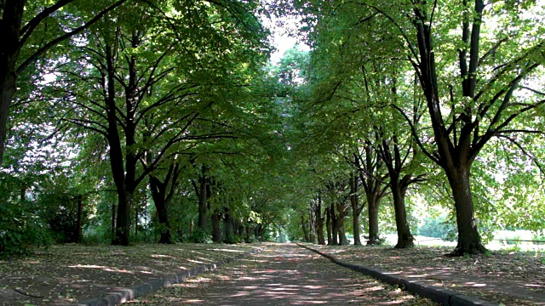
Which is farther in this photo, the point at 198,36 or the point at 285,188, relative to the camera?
the point at 285,188

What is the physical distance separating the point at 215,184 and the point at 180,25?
20511 millimetres

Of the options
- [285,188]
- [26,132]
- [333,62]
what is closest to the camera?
[333,62]

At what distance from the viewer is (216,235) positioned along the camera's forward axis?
3111 centimetres

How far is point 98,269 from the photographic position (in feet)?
26.0

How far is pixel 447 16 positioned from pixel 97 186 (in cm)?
2446

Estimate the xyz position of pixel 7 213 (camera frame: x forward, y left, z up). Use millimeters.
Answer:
(8695, 6035, -1385)

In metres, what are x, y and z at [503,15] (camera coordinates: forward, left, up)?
(13.41, -8.11, 4.82)

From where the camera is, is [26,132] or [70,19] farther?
[26,132]

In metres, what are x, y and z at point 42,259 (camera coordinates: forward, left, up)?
(8.73, 5.26, -2.44)

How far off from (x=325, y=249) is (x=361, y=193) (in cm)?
678

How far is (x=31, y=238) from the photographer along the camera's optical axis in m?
8.98

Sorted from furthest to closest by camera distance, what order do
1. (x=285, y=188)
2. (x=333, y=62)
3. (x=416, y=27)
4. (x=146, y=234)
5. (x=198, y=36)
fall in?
(x=285, y=188) > (x=146, y=234) > (x=333, y=62) > (x=416, y=27) > (x=198, y=36)

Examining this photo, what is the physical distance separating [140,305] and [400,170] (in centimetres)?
1454

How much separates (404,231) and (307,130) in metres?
6.46

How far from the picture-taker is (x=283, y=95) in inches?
613

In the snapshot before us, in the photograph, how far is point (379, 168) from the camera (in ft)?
71.3

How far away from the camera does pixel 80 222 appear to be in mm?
18109

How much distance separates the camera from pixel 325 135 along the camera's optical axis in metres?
15.1

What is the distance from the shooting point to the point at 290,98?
53.1 ft

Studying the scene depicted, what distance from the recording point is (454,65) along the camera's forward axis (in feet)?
50.2

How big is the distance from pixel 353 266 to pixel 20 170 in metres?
13.9
